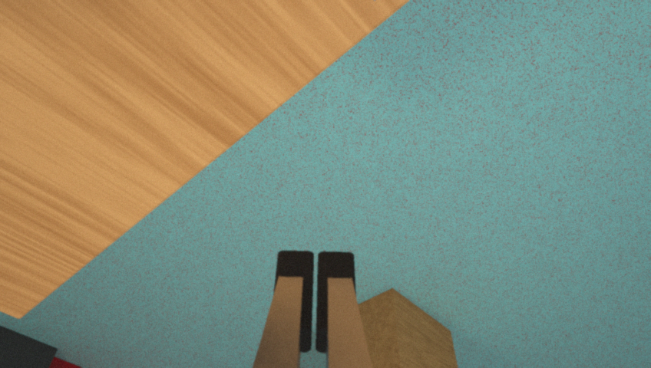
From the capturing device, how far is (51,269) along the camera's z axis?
0.35 m

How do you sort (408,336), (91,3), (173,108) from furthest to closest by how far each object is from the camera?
(408,336) → (173,108) → (91,3)

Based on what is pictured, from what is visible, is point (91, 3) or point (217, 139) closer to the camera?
point (91, 3)

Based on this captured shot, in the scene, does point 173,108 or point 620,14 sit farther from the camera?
point 620,14

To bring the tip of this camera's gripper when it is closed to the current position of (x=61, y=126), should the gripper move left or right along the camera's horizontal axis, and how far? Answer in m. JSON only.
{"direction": "left", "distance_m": 0.148}

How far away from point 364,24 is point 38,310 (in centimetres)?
172.3

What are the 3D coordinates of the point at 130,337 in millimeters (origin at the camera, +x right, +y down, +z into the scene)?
(-696, 551, 1657)

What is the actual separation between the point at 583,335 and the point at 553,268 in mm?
424

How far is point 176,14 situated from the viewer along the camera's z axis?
0.715 ft

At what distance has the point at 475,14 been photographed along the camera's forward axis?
33.34 inches

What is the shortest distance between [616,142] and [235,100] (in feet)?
3.44

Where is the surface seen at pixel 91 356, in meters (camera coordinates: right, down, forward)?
(-0.889, 0.658, 1.760)

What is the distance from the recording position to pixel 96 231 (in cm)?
32.4

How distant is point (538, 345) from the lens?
1630 millimetres

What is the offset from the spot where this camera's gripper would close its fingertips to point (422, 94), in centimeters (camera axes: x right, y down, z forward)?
(20.4, -20.5, 84.9)

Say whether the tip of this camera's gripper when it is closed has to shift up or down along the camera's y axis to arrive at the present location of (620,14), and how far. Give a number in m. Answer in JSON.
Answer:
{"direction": "up", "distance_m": 0.327}

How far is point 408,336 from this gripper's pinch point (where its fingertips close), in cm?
132.2

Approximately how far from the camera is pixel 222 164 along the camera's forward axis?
1101 millimetres

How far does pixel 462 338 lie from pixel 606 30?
111.5 centimetres

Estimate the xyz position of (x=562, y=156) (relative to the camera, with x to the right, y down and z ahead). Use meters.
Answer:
(0.543, -0.064, 1.061)

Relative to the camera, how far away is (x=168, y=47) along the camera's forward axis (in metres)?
0.23

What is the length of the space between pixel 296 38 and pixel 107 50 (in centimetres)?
9.5

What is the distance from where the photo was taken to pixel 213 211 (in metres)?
1.21

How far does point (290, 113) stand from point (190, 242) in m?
0.53

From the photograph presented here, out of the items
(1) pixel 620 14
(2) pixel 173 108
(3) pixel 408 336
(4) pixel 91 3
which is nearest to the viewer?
(4) pixel 91 3

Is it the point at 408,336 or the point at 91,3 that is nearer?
the point at 91,3

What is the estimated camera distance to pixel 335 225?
4.051 feet
